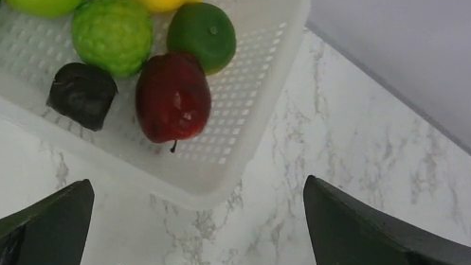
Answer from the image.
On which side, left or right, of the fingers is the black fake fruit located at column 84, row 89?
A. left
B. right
A
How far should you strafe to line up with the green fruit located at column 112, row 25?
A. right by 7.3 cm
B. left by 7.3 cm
B
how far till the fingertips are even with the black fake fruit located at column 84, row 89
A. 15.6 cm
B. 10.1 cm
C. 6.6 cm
A
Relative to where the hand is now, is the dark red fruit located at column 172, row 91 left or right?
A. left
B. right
A
